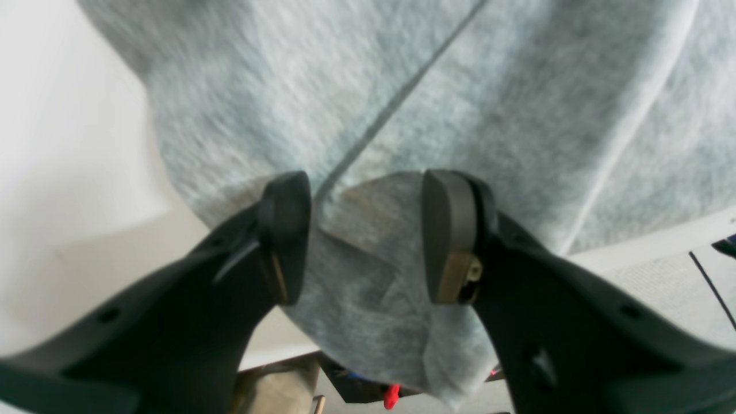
Compute the depth of pixel (361, 19) in camera coordinates.
[1] 1.8 inches [2] 3.7 inches
[2] 3.7 inches
What's the z-distance of pixel (300, 349) from the camera?
[1] 6.9 inches [2] 3.8 inches
[1] 6.9 inches
Camera distance of pixel (58, 107)?
[1] 7.8 inches [2] 4.7 inches
[2] 4.7 inches
